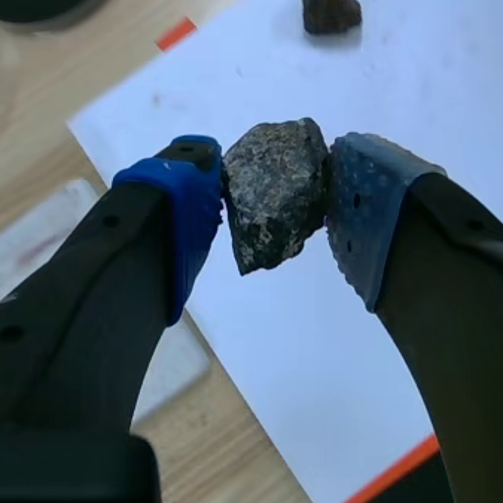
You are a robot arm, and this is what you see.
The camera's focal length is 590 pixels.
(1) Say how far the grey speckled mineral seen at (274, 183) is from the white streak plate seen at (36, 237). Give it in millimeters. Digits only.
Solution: 156
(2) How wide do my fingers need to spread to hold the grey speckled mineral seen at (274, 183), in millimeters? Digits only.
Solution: 25
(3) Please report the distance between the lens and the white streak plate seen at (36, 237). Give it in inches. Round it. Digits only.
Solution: 10
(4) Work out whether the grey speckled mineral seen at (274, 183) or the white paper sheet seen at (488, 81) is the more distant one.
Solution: white paper sheet
